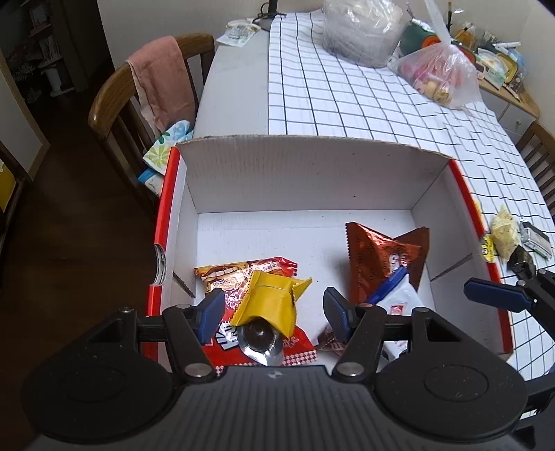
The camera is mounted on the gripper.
pixel <215, 114> depth estimate (mm): 379
viewer distance to the yellow packet at <274, 298> (mm): 193
camera range to pixel <262, 152> (mm): 219
the red snack bag at <243, 274> range from camera (mm): 228
camera range to the pink towel at <163, 87> (mm): 533
front-most of pixel <282, 130>, pixel <289, 192>: pixel <289, 192>
